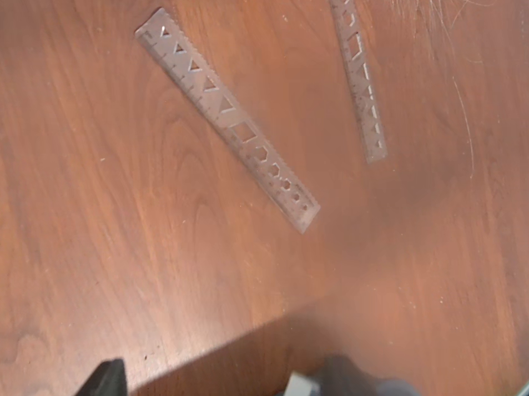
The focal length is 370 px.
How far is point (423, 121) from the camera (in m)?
0.413
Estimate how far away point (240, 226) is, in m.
0.303
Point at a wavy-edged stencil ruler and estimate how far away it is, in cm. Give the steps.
Location: (159, 34)
Opposite edges: (148, 19), (310, 223)
Span in the image = √((310 − 148)² + (223 − 19)²) = 260 px
Actual span ≈ 20.9 cm
Distance = focal length × actual span / span in the image = 370 × 20.9 / 260 = 29.7 cm
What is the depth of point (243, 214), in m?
0.305
